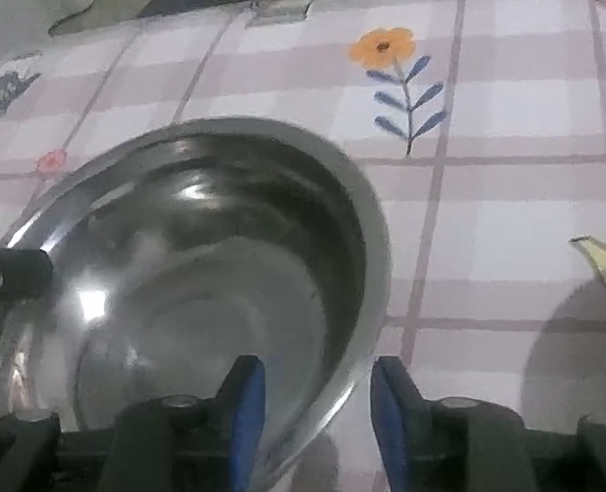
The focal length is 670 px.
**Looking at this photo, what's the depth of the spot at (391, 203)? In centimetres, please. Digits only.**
27.6

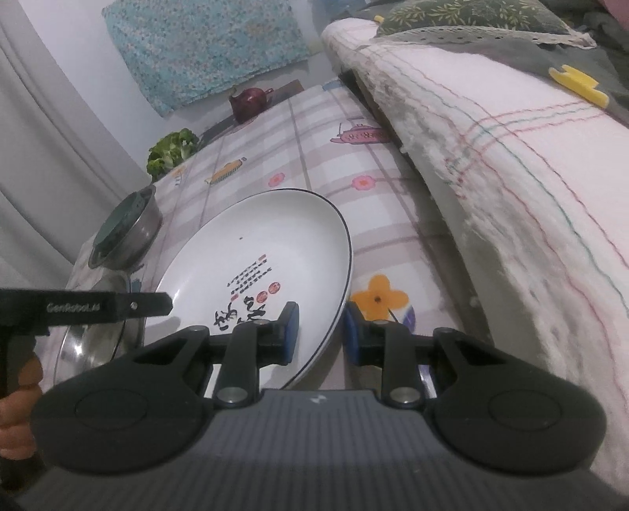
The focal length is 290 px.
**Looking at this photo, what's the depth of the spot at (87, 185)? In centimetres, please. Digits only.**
141.8

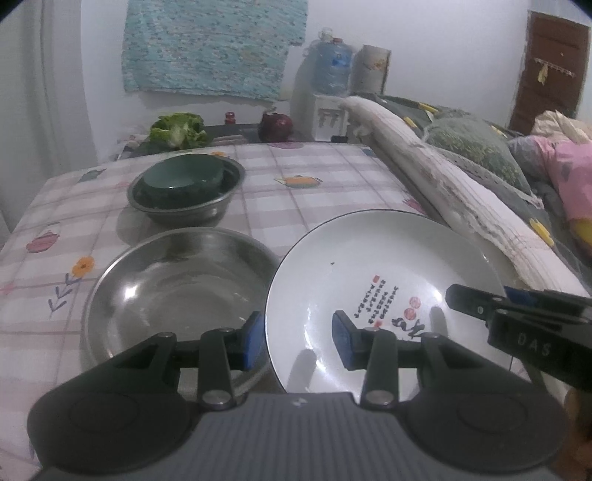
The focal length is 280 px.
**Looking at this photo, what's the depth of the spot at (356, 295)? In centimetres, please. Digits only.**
19.4

